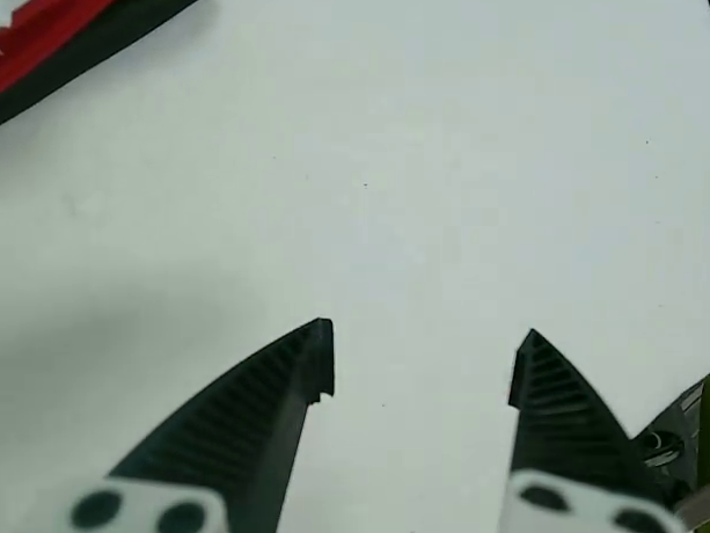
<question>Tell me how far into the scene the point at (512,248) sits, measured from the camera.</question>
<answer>22.8 centimeters</answer>
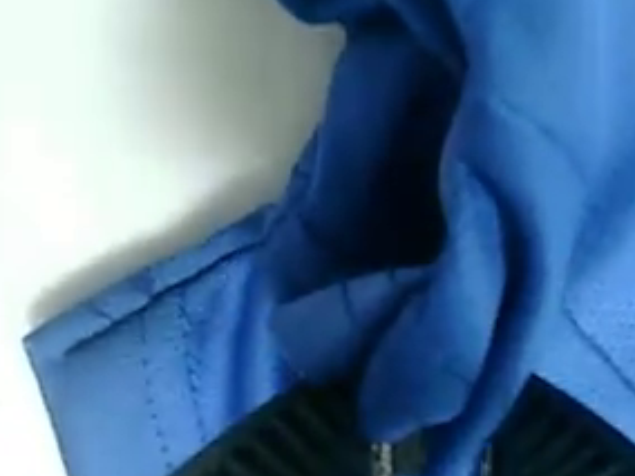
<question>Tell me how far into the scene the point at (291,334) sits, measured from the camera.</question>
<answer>12.5 centimeters</answer>
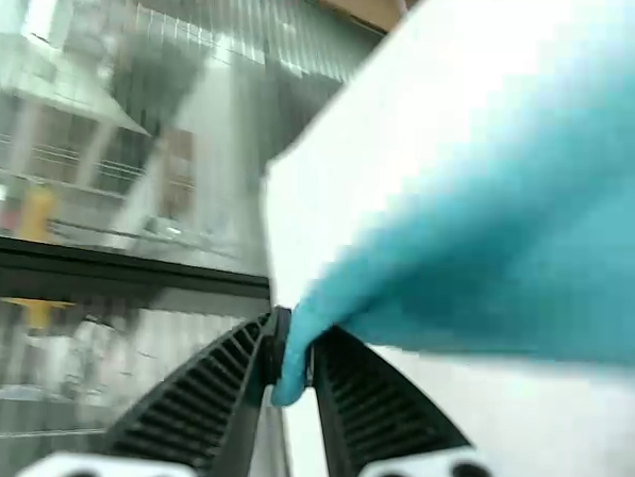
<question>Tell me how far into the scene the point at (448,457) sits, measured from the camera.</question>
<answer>7.6 centimeters</answer>
